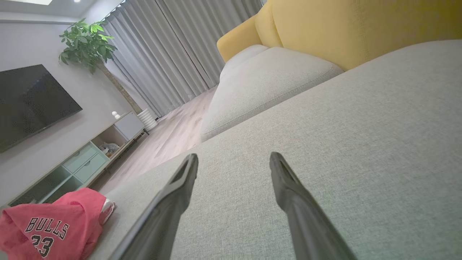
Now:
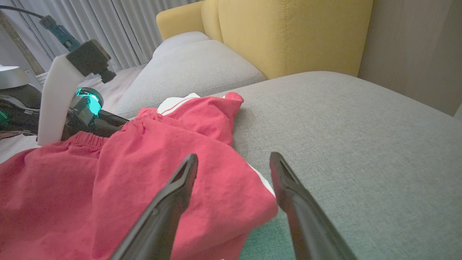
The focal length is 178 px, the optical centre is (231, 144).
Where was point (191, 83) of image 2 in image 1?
[263, 93]
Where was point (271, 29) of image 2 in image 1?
[341, 16]
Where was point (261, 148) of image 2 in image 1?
[367, 144]
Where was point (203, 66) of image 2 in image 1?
[271, 75]
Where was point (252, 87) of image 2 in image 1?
[334, 81]
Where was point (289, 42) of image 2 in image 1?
[366, 23]
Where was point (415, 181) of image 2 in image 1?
out of view
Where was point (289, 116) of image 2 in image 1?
[394, 103]
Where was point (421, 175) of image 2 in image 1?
out of view
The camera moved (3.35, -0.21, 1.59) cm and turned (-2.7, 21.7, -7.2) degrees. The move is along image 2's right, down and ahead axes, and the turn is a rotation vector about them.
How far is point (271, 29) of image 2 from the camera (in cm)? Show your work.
In image 1: (341, 16)
Lens distortion: too large to triangulate
Estimated depth ≈ 54.6 cm
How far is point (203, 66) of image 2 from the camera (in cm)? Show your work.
In image 1: (271, 75)
Lens distortion: small
Corrected for the turn = (271, 75) rotated by (2.7, -21.7, 7.2) degrees = (212, 68)
Shift in x = 212 - 203 = 9 px, too small to triangulate
Estimated depth ≈ 70.6 cm
